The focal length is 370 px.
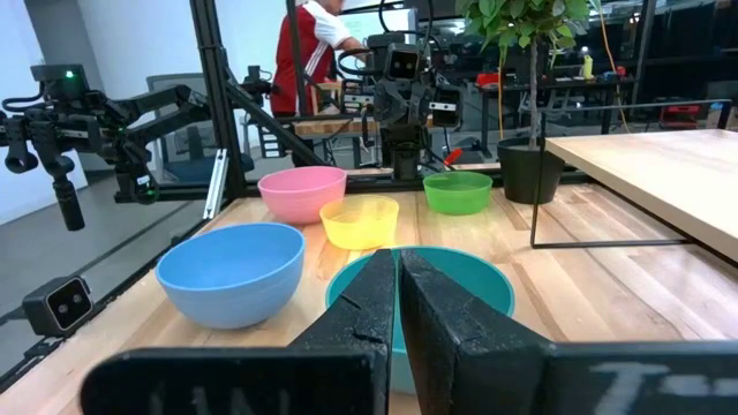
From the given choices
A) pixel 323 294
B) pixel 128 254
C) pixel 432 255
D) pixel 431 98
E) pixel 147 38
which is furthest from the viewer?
pixel 147 38

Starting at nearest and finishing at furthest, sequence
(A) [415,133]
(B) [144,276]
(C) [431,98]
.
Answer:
(B) [144,276] < (C) [431,98] < (A) [415,133]

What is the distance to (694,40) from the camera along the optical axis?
3995 millimetres

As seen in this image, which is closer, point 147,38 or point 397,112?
point 397,112

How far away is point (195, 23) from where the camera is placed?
682 millimetres

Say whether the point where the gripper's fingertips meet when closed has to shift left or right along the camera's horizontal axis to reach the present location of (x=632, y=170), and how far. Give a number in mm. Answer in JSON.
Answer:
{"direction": "right", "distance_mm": 203}

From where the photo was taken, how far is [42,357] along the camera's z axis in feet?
1.188

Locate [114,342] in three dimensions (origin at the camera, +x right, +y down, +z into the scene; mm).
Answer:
(-256, 134, 377)

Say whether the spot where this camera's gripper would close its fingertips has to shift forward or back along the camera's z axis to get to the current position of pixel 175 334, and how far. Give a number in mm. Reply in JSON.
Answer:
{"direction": "forward", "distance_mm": 274}

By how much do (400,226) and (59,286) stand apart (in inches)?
17.12

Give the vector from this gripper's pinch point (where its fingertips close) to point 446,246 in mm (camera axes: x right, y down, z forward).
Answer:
(101, 31, 418)

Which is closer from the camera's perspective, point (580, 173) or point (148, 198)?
point (580, 173)

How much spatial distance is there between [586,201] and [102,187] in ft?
16.702

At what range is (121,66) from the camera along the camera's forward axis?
13.425 feet

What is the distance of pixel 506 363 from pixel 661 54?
5464mm

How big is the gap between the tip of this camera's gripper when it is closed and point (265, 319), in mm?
326

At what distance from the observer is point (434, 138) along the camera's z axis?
76.0 cm

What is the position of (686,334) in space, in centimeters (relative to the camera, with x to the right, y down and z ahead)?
(28.3, 11.0, 33.0)

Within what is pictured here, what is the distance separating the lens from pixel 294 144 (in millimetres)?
809

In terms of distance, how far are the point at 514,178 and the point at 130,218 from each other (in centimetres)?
358.5

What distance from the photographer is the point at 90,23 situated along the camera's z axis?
12.938 feet

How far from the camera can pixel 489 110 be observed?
14.543 ft

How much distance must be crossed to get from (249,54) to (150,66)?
44.76 inches

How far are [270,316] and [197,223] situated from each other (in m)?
0.357

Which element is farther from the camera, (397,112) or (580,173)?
(580,173)

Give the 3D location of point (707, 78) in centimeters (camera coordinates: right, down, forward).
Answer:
(370.4, -143.4, 406.4)

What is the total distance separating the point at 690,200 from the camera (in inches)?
9.24
